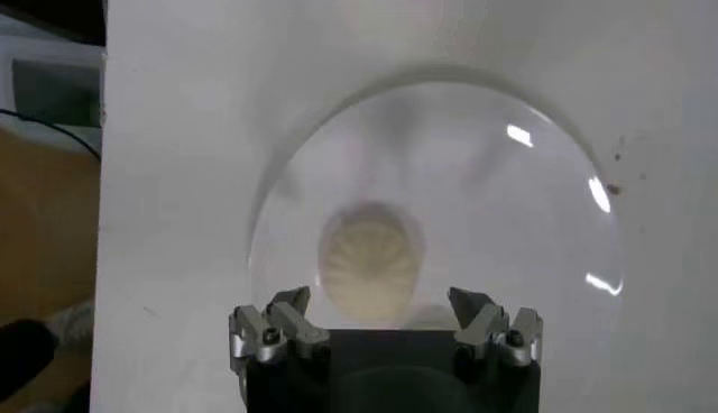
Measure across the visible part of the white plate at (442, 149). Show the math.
Real size ≈ 19.6 cm
Edge pixels: (419, 316), (502, 93)
Size in pixels = √((502 − 419)² + (316 − 93)²) = 238 px
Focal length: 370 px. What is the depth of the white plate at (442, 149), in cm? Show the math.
Distance from the camera = focal length × real size / size in pixels = 370 × 19.6 / 238 = 30.5 cm
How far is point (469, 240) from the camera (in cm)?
31.2
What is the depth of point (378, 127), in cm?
28.8
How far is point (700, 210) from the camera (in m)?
0.331
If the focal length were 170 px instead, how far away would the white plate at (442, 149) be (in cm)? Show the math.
Distance from the camera = focal length × real size / size in pixels = 170 × 19.6 / 238 = 14.0 cm
